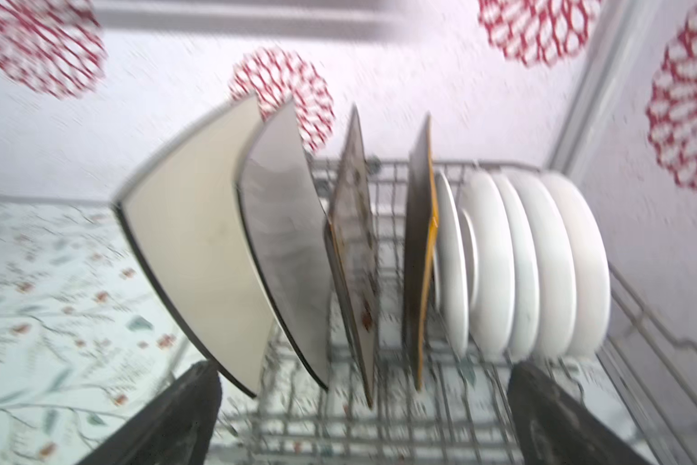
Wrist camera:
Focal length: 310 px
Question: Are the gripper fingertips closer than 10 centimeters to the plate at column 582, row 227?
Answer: No.

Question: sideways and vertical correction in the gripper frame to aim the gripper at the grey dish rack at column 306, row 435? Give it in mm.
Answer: 50 millimeters to the left, then 205 millimeters down.

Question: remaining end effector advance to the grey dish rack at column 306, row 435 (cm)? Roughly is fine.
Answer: 9 centimeters.

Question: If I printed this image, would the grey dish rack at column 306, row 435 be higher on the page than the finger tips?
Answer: No.

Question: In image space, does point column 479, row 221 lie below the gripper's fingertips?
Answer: No.

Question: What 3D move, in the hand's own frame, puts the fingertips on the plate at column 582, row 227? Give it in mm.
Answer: 185 millimeters to the right, then 43 millimeters down, then 157 millimeters forward.

